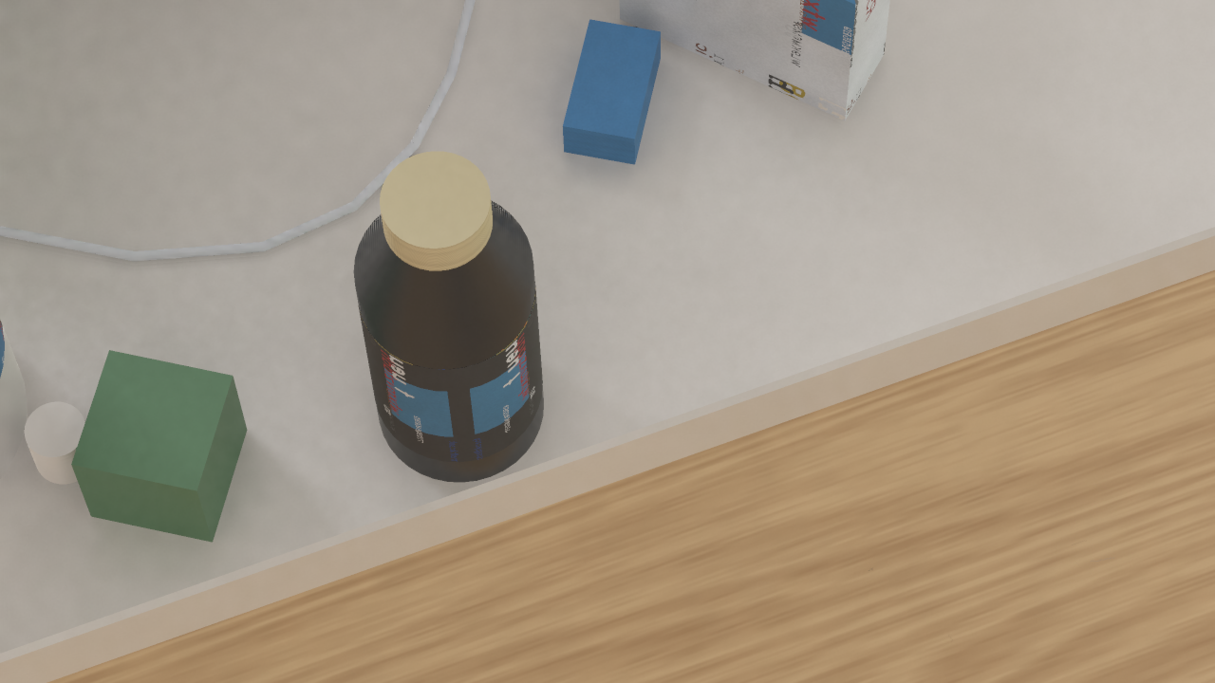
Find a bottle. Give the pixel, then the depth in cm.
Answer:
(450, 322), 93.8 cm

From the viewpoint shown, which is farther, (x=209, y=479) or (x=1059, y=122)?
(x=1059, y=122)

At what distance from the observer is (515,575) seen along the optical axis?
181.1 centimetres

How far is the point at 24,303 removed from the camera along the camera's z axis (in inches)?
41.51

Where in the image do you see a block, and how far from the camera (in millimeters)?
(611, 92), 1066 millimeters

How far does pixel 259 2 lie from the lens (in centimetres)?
110.2

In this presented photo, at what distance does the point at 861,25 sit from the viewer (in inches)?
40.80

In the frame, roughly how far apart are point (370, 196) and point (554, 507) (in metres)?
0.772

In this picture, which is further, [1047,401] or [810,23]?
[1047,401]

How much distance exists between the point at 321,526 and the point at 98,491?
67mm

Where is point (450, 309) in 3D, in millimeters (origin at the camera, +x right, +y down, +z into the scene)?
(-43, -9, 935)

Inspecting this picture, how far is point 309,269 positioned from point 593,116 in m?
0.100

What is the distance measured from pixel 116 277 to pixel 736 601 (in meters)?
0.792

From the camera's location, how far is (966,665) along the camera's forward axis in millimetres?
1785

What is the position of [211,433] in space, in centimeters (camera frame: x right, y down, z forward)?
(-11.5, 2.7, 99.2)

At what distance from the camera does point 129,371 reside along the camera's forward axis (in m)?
1.001

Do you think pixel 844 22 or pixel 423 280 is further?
pixel 844 22

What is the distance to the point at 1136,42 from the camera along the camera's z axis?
109.0 cm

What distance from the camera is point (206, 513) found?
1.002 meters
